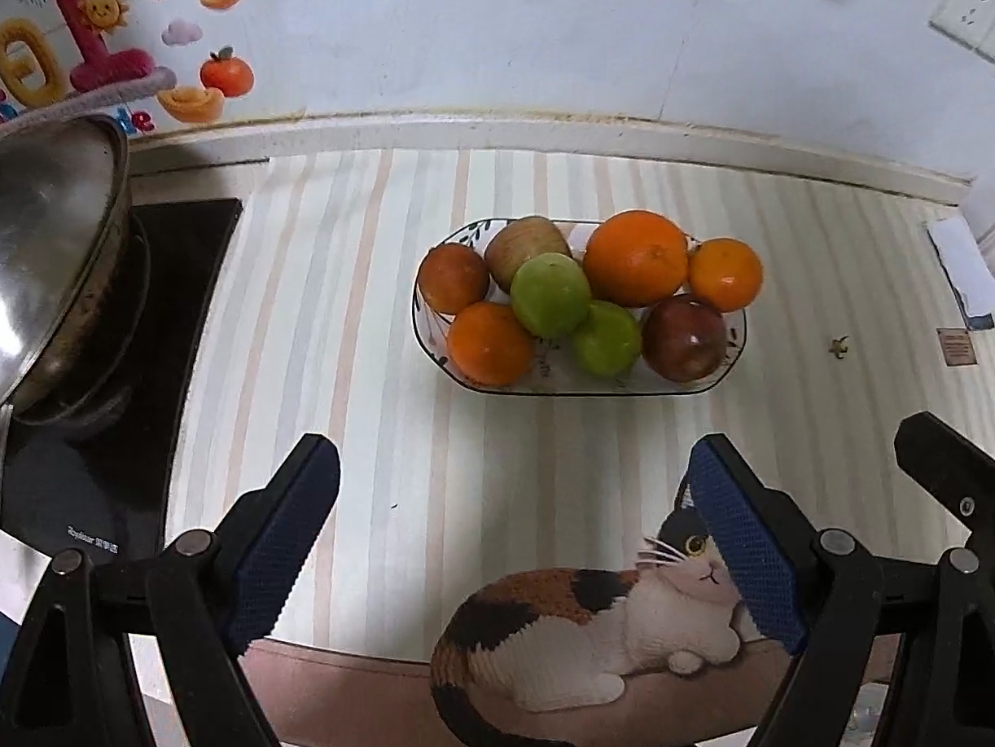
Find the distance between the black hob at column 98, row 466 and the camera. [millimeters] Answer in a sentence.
From where the picture was taken, the black hob at column 98, row 466 is about 321 millimeters away.
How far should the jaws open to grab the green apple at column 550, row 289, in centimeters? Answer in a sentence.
The green apple at column 550, row 289 is approximately 5.5 centimeters in width.
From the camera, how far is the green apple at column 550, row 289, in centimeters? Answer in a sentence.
The depth of the green apple at column 550, row 289 is 33.4 centimeters.
